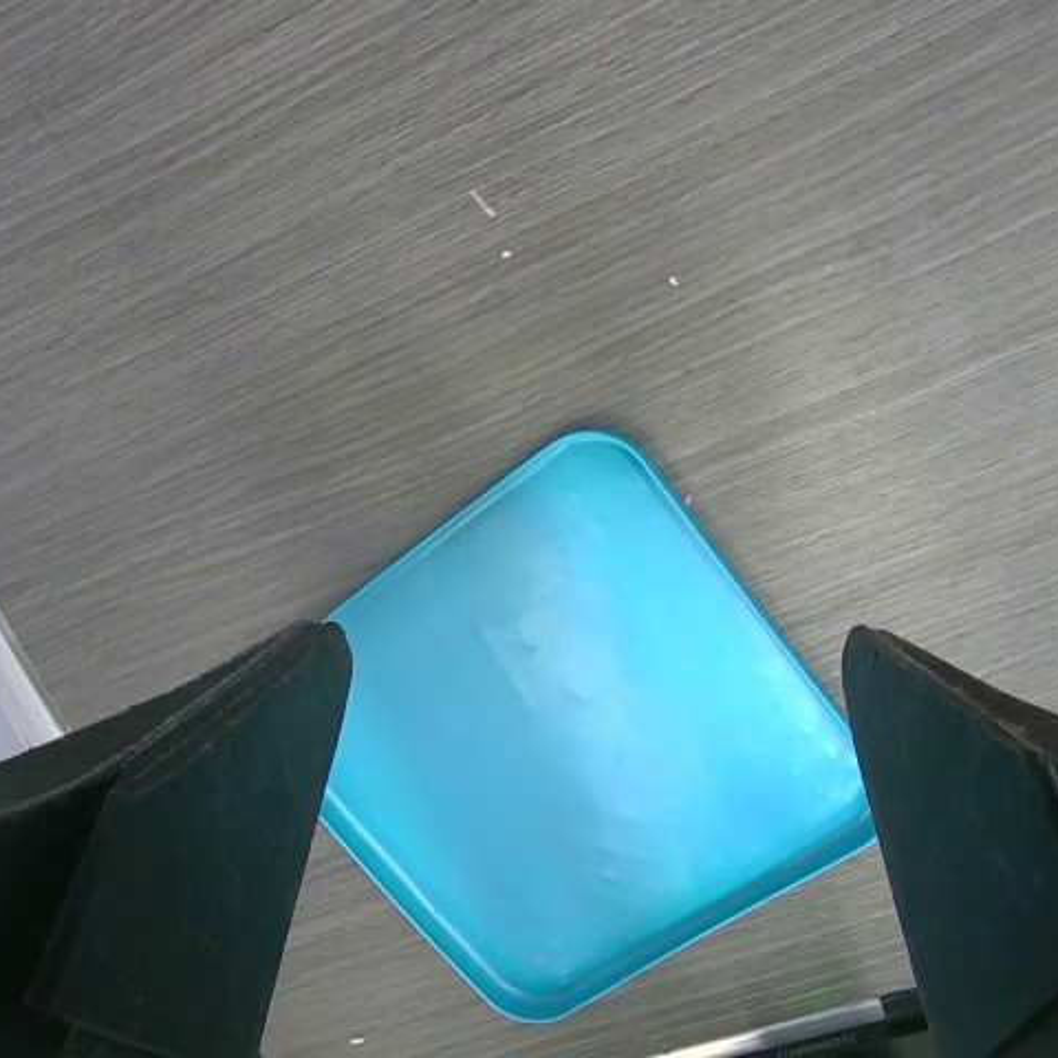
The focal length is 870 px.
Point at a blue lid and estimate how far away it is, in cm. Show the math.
Pixel: (594, 761)
Endpoints: (416, 547), (705, 932)
Span in the image = sqrt((705 - 416)**2 + (932 - 547)**2) = 481 px
True span ~ 18.5 cm
Depth = focal length * true span / span in the image = 870 * 18.5 / 481 = 33.5 cm
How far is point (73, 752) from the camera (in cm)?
8.7
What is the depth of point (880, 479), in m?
0.289
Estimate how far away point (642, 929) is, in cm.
34.3
